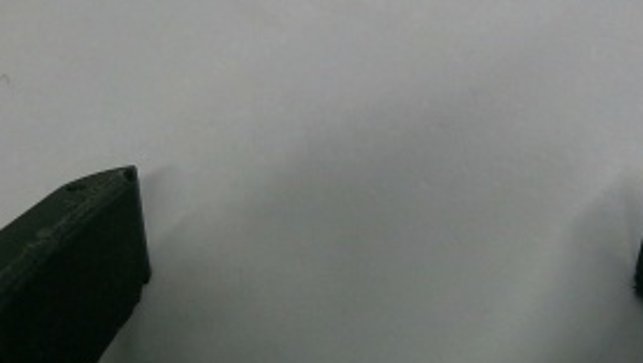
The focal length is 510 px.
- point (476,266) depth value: 10.0 centimeters
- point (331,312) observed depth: 9.8 centimeters
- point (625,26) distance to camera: 11.8 centimeters
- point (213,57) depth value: 12.1 centimeters
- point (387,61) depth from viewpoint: 11.8 centimeters
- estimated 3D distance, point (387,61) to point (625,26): 6.0 centimeters
